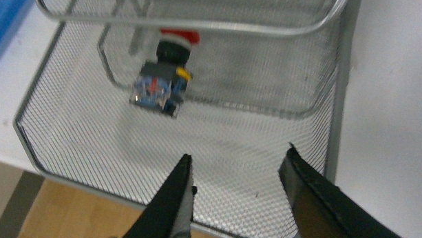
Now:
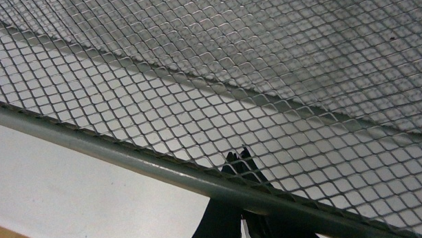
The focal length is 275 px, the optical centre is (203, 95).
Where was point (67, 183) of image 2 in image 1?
[139, 168]
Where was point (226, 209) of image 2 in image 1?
on the gripper
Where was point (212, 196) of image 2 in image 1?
on the gripper
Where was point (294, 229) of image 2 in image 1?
on the gripper
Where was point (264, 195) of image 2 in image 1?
on the gripper
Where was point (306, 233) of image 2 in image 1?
on the gripper
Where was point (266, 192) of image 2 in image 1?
on the gripper
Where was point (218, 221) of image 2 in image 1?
on the gripper
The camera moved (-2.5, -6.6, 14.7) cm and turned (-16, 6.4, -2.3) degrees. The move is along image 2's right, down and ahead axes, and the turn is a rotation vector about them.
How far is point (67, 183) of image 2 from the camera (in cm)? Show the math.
Same point in image 1: (139, 168)
Lens distortion: small
With the camera's turn undone = (139, 168) rotated by (16, -6.4, 2.3) degrees = (107, 87)
Disparity in y = 87 − 183 = -96 px
Pixels from centre = 87 − 95 = -8 px
Depth = (focal length × move down − pixels from centre × move ahead) / disparity = (275 × (-6.6) − (-8) × 14.7) / (-96) = (-1815 − (-117.6)) / (-96) = -1697.4 / (-96) = 17.7 cm
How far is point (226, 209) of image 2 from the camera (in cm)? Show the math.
Same point in image 1: it moves with the camera, so can't triangulate
Depth by eye ≈ 6.9 cm
